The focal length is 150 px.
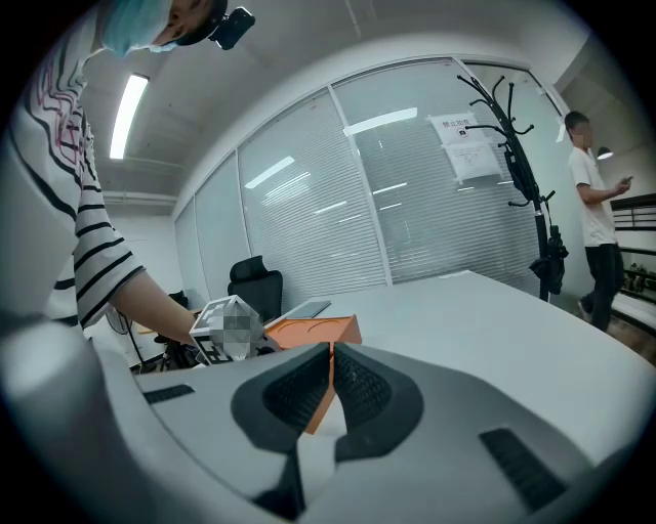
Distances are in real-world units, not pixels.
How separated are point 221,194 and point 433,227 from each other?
1.992 m

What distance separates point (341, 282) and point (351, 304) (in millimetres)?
295

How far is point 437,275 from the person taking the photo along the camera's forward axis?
0.810m

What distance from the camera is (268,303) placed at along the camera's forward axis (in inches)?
41.91

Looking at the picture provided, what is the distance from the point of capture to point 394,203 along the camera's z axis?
85.6cm

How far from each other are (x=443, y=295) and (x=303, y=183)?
1089 millimetres

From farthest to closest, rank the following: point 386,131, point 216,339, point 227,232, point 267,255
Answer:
point 227,232 → point 267,255 → point 386,131 → point 216,339

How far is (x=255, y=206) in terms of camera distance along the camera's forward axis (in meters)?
1.247

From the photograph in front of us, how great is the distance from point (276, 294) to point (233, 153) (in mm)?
1615

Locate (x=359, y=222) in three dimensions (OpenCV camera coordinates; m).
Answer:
(0.179, -0.258, 0.939)

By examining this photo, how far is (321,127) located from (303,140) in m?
0.168

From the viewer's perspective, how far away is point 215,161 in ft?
4.769

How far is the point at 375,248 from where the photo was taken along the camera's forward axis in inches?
36.23

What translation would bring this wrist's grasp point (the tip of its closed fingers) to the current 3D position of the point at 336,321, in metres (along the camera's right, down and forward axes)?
(0.023, 0.101, 0.288)

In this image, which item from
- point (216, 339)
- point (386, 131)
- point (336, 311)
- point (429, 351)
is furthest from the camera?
point (386, 131)

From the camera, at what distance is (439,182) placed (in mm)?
737

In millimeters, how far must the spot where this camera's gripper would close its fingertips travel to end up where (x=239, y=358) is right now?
153

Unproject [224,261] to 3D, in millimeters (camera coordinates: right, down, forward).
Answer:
(-1151, -26, 1500)

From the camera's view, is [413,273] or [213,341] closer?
[213,341]

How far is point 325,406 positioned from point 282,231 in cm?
113.9

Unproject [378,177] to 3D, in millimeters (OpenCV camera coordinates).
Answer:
(299, -537, 866)

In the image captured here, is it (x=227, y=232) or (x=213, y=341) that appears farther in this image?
(x=227, y=232)

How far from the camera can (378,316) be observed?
1.724 ft

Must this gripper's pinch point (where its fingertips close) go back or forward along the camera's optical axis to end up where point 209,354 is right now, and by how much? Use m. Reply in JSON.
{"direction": "forward", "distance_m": 0.062}

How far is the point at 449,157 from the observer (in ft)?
2.223

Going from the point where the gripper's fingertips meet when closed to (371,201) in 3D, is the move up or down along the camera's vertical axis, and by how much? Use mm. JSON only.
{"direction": "up", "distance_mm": 435}

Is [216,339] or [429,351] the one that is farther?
[429,351]
